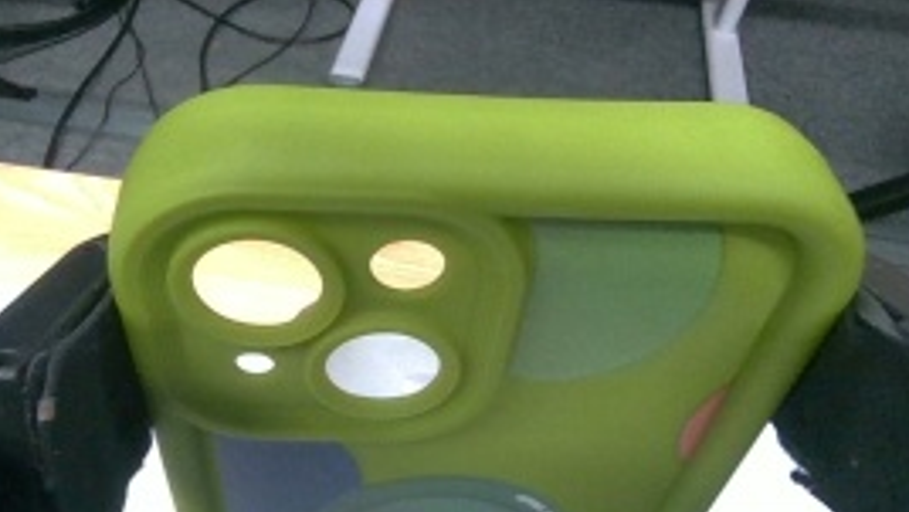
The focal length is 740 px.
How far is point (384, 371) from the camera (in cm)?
8.1
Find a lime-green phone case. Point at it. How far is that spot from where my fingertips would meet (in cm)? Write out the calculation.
Where the fingertips would meet: at (440, 268), depth: about 11.2 cm
Lime-green phone case: at (479, 303), depth: about 7.4 cm
Forward = object depth - fingertip depth = 7.4 - 11.2 = -3.8 cm
Right of the fingertips: about 0.1 cm
Down from the fingertips: about 0.1 cm
Straight-line distance = sqrt(forward^2 + right^2 + down^2) = sqrt((-3.8)^2 + 0.1^2 + 0.1^2) = 3.8 cm
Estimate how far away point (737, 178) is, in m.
0.067
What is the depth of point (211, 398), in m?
0.084
